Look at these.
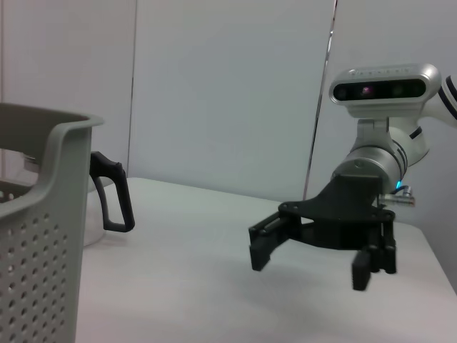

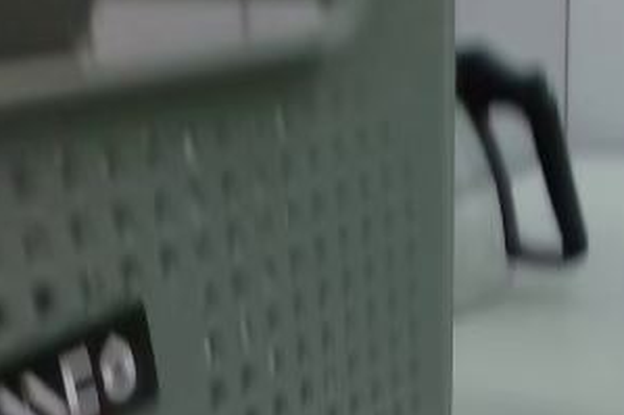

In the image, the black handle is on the right.
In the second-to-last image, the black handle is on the left.
